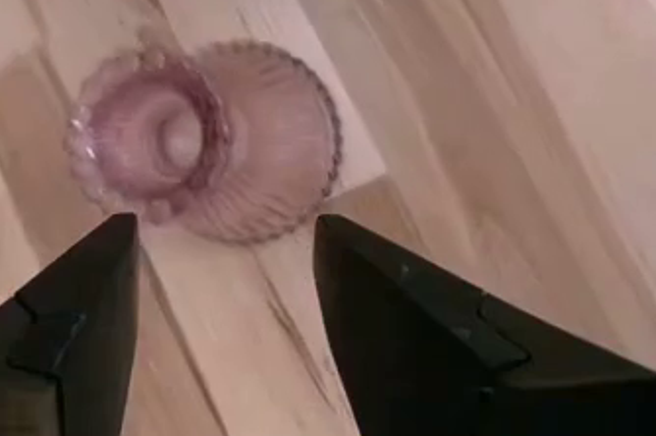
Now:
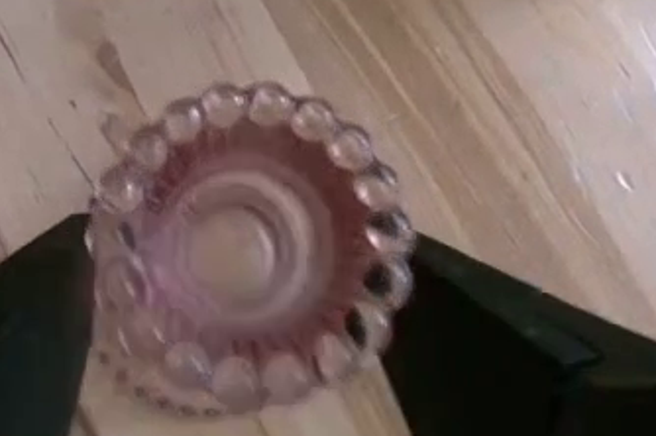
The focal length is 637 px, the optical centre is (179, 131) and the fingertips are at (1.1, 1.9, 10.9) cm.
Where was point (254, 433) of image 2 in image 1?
[252, 261]
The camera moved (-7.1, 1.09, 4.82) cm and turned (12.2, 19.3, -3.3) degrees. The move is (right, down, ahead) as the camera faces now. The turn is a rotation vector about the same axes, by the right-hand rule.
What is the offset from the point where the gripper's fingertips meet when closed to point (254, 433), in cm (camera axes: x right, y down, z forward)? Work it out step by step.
Match in image 1: (252, 261)
Lens distortion: small
With the camera's turn undone = (252, 261) rotated by (-12.2, -19.3, 3.3) degrees = (19, 415)
Disparity in x = 19 - 254 = -235 px
Pixels from centre = 19 - 179 = -160 px
Depth = (focal length * move right - pixels from centre * move ahead) / disparity = (637 * (-7.1) - (-160) * 4.82) / (-235) = (-4522.7 - (-771.2)) / (-235) = -3751.5 / (-235) = 16.0 cm
Right of the camera = (x - centre x) * depth / focal length = (254 - 179) * 16.0 / 637 = 1.9 cm
Down from the camera = (y - centre y) * depth / focal length = (433 - 131) * 16.0 / 637 = 7.6 cm
Offset = (right, down, depth) - fingertips = (1.9, 7.6, 16.0) - (1.1, 1.9, 10.9) = (0.8, 5.7, 5.1) cm
If I closed now, would that point be between the fingertips? no
